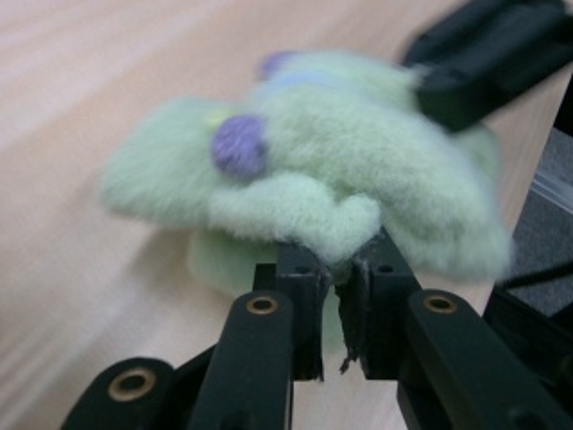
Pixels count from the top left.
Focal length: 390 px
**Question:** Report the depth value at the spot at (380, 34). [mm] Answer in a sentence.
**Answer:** I'd say 230 millimeters.

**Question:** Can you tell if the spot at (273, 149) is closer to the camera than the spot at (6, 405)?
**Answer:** yep

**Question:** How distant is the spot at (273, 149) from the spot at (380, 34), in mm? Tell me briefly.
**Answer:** ~184 millimeters

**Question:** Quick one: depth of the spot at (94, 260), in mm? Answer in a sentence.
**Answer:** It's 138 millimeters away.

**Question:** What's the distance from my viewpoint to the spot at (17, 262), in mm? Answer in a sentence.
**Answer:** The depth is 133 millimeters.

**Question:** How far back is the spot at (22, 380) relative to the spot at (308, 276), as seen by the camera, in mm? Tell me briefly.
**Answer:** Around 45 millimeters deeper.

